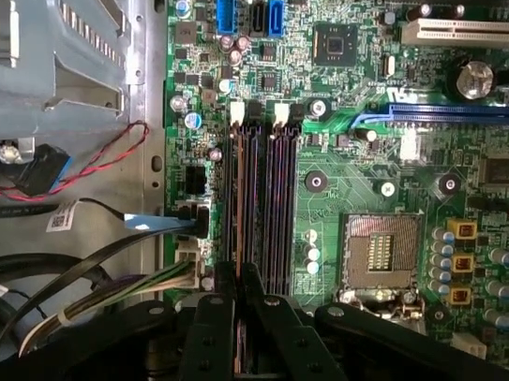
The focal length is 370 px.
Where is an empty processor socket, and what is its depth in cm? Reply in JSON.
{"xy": [382, 251], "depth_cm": 20.2}
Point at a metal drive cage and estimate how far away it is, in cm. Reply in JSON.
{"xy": [22, 36], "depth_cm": 6.7}
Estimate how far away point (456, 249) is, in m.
0.203
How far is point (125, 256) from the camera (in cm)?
20.5
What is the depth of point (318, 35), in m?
0.189
